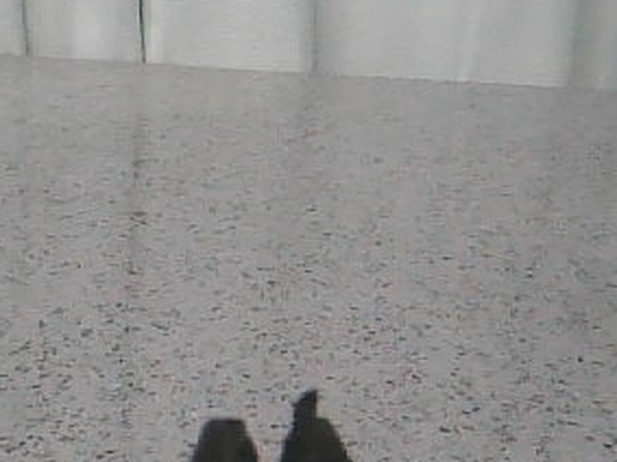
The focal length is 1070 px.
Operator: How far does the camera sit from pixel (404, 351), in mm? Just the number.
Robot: 341
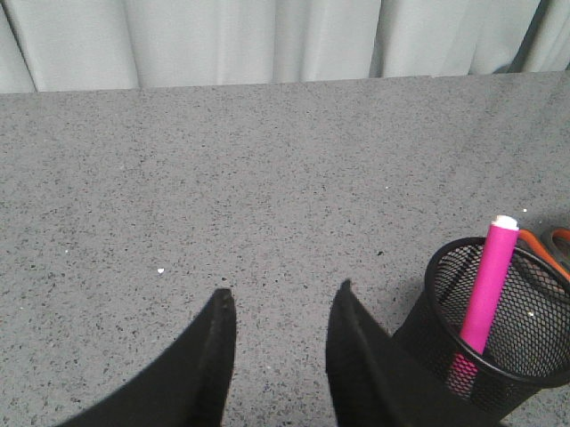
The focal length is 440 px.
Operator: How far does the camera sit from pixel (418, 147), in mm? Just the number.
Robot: 485
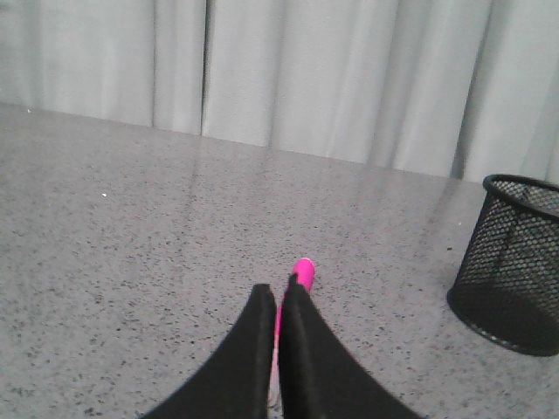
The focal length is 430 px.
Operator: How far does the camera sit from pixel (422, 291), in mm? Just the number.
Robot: 333
